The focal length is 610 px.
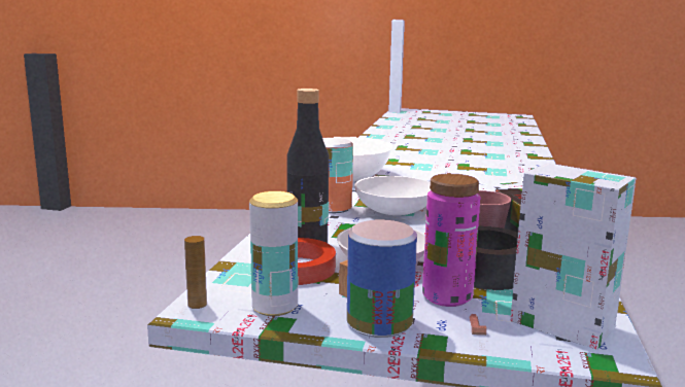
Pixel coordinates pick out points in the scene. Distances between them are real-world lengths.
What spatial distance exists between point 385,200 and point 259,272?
37.4 centimetres

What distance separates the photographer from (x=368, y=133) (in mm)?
1808

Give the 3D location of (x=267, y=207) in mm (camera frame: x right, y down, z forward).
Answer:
(-80, 15, 659)

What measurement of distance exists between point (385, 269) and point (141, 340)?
1.81 meters

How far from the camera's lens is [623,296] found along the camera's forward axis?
2.58 m

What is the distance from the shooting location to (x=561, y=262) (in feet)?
2.08

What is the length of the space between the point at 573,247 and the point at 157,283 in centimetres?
231.8

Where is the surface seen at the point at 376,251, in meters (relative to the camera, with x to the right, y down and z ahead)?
(0.035, 0.059, 0.623)

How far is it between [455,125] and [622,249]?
1.37m

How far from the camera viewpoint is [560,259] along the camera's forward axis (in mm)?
636

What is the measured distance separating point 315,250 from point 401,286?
0.775ft

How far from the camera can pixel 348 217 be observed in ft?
3.42

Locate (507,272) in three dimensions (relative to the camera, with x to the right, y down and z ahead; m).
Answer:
(0.207, 0.099, 0.764)

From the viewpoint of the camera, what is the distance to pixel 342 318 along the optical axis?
27.34 inches

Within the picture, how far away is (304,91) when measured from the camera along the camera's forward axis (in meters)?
0.83

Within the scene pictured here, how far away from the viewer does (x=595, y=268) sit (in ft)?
2.01

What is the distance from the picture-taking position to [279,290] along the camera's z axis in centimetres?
68.7

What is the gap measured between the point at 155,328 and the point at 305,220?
0.27 meters
